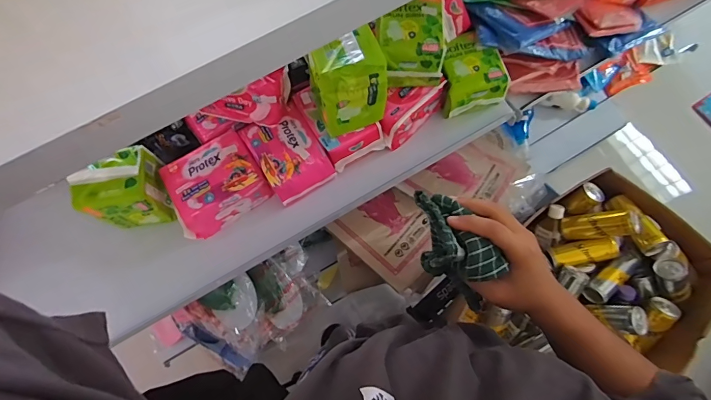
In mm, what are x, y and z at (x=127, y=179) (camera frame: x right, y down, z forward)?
(-307, -28, 512)

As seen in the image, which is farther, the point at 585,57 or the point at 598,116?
the point at 598,116

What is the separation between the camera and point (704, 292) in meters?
0.79

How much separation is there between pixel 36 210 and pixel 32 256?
0.08m

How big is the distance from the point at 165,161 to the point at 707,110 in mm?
2038

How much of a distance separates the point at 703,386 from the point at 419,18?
5.685ft

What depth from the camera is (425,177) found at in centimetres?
89.9

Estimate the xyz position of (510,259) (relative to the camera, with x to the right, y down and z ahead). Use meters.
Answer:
(0.150, 0.058, 0.370)

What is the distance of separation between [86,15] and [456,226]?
1.429 feet

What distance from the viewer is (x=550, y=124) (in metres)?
1.09

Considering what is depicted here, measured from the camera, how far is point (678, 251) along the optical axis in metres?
0.77

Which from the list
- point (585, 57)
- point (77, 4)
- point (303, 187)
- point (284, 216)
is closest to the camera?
point (77, 4)

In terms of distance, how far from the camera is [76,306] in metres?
0.67

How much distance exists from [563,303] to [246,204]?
437 millimetres

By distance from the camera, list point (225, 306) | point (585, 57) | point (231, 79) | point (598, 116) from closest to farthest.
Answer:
point (231, 79), point (585, 57), point (225, 306), point (598, 116)

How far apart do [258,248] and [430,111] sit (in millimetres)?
491

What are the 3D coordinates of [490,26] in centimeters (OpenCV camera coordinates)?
(20.8, -26.8, 58.6)

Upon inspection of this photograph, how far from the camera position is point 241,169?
546 millimetres

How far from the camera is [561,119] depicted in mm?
1081

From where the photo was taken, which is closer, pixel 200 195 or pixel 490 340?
pixel 490 340

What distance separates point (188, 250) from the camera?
0.80 metres

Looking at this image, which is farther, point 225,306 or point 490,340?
point 225,306

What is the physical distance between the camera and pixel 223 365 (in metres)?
0.87
